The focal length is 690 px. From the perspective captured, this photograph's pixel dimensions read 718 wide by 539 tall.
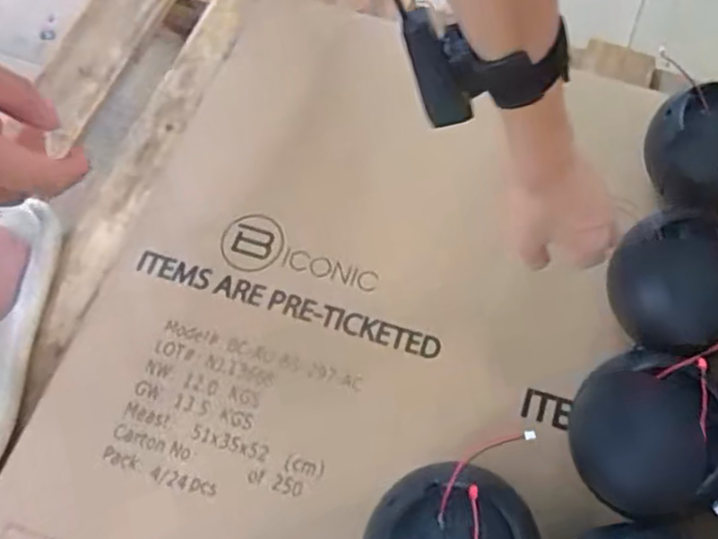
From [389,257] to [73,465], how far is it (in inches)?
12.56

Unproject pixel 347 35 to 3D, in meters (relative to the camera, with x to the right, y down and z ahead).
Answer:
(-0.009, -0.256, 0.748)

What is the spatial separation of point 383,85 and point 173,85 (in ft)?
0.766

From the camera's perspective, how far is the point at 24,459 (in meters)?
0.641

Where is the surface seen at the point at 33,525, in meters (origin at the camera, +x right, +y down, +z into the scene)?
(-0.257, 0.205, 0.616)

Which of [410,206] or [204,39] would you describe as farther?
[204,39]

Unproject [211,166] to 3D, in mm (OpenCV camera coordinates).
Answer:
(-145, -108, 732)

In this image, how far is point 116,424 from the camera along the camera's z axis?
63.6 centimetres

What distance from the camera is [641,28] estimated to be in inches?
37.55

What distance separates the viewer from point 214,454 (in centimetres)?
62.0

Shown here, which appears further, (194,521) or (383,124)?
(383,124)

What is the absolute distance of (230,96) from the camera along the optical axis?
0.762 m

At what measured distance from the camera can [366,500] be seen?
594mm

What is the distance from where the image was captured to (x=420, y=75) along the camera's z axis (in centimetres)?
42.1

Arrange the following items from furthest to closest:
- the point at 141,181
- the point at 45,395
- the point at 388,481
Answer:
the point at 141,181 > the point at 45,395 > the point at 388,481

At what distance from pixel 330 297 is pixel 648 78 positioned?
432mm

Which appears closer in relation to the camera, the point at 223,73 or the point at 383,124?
the point at 383,124

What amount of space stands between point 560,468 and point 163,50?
70.9cm

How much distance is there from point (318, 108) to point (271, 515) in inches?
15.62

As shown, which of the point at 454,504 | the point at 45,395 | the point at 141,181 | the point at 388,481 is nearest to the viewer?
the point at 454,504

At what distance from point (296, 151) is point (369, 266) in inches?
5.97

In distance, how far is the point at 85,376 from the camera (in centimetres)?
66.0

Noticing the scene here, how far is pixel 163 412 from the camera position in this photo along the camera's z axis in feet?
2.091
